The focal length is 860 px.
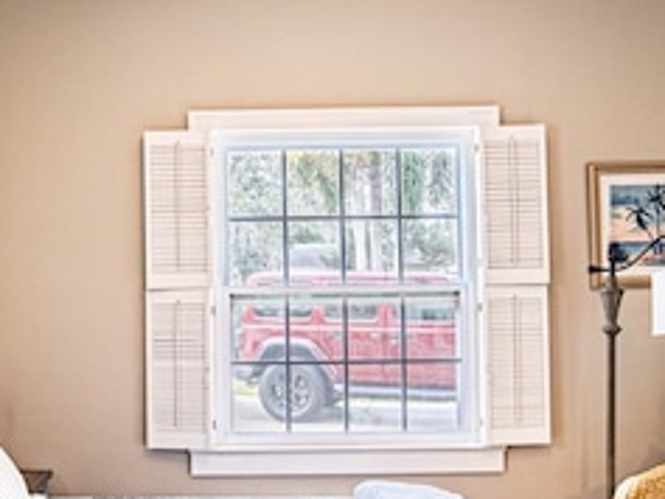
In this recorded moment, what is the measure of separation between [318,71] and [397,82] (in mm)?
343

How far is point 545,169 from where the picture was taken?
3.92 meters

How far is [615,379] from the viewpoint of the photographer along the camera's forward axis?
3877mm

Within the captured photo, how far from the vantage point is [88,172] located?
3678mm

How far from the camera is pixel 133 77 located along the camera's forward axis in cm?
373

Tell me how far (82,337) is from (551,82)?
7.58 feet

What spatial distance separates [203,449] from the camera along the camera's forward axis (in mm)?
3618

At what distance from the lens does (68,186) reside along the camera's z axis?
144 inches

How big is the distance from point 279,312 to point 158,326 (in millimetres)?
537

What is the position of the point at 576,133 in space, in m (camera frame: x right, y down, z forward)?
(1.02, -0.49, 3.98)

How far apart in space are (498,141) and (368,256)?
723 mm

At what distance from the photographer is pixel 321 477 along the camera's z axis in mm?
3732

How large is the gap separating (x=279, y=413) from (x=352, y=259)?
2.46 feet

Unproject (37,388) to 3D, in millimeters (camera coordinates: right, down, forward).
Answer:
(-1285, 604, 3573)

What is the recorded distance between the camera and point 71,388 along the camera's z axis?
3596mm

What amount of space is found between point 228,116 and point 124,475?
5.31ft

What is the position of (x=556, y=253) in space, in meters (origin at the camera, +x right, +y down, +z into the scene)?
(0.94, 0.03, 3.94)

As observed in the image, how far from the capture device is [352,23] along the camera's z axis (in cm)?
387
